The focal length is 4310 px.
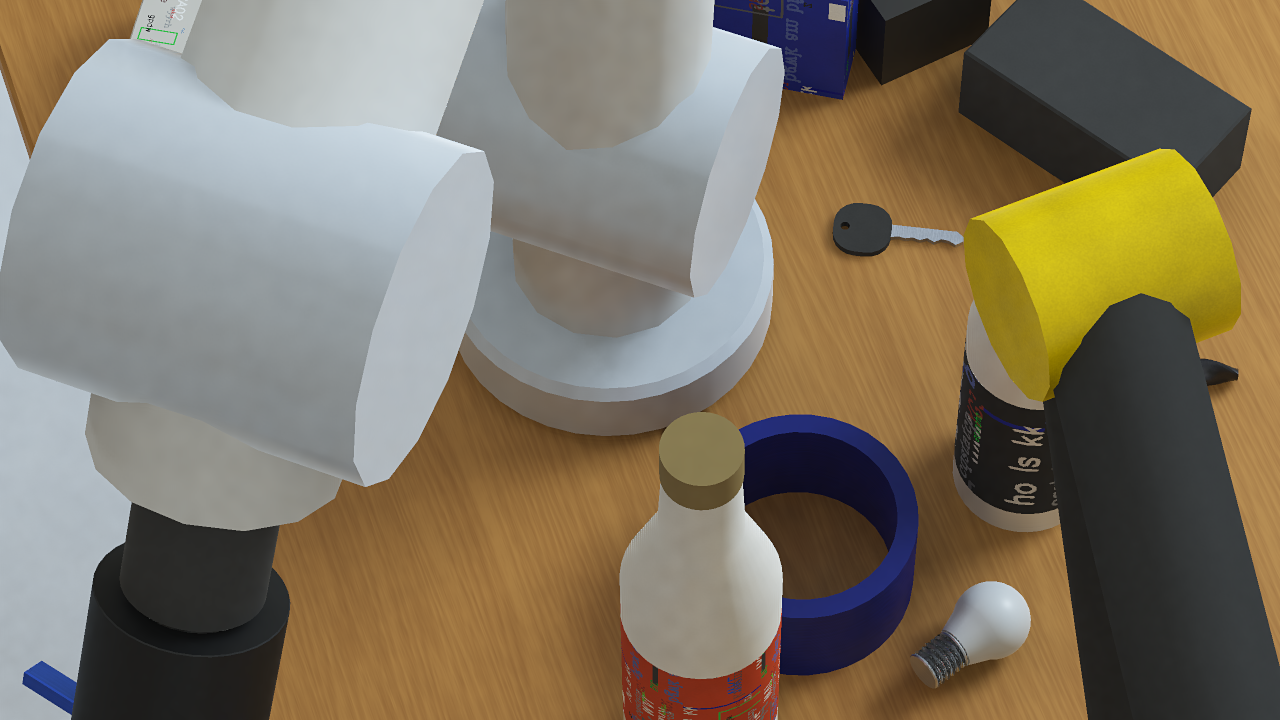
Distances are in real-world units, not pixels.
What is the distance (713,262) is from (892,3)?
0.19 m

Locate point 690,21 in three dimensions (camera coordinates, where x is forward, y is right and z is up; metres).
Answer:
(1.612, 0.019, 0.127)

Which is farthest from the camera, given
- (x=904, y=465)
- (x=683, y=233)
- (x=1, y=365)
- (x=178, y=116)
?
(x=1, y=365)

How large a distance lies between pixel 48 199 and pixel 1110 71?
69.2 cm

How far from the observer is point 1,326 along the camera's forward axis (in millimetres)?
1251

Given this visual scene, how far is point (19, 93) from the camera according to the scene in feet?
6.13

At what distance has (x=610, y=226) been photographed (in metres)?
1.66

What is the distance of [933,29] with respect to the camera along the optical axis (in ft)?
6.07

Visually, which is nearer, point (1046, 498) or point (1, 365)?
point (1046, 498)

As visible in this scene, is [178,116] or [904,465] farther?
[904,465]

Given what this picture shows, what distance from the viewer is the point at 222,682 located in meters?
1.32

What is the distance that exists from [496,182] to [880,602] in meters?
0.22

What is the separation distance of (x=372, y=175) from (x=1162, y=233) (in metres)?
0.25

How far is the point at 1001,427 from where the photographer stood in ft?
5.53

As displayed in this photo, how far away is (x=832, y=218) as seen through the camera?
1.83 metres

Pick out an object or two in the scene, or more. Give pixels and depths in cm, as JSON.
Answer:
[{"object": "key", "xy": [879, 231], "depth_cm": 182.2}, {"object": "bulb", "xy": [975, 632], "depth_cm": 169.5}]

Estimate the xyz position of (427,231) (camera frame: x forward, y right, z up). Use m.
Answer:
(1.231, -0.061, 0.037)

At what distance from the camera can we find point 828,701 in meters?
1.71
